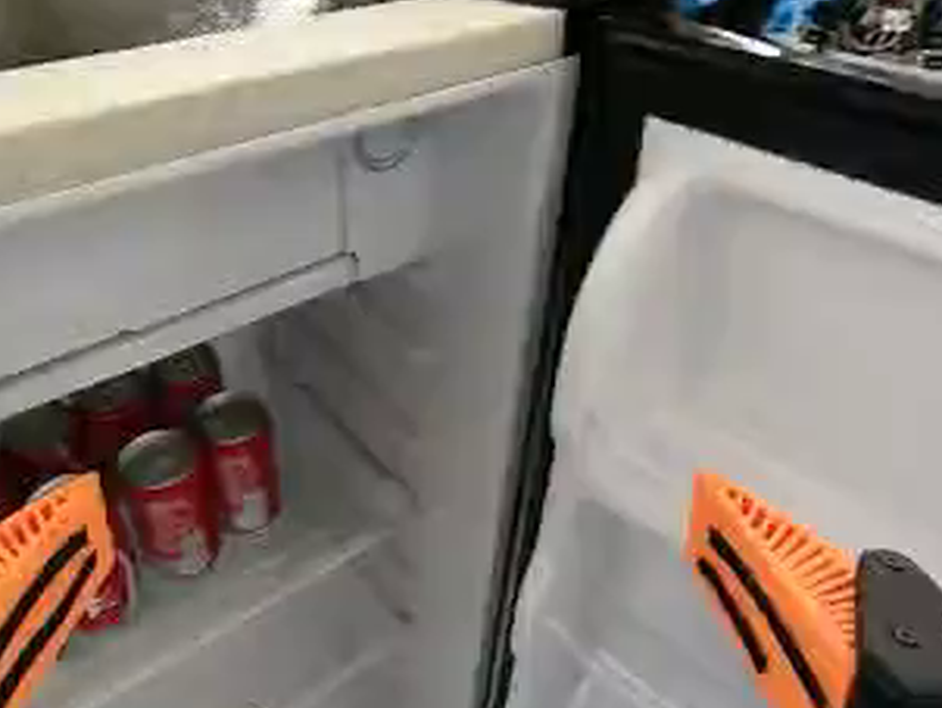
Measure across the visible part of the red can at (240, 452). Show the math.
Actual size ≈ 11.1 cm
Endpoints: (226, 392), (260, 532)
Size in the image = √((260 - 226)² + (532 - 392)²) = 144 px
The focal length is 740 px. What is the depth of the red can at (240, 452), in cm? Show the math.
Distance = focal length × actual size / size in the image = 740 × 11.1 / 144 = 57.0 cm
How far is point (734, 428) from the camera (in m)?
0.324
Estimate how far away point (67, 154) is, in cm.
21.3
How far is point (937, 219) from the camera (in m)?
0.238
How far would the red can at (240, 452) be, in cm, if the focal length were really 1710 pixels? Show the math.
Distance = focal length × actual size / size in the image = 1710 × 11.1 / 144 = 131.8 cm
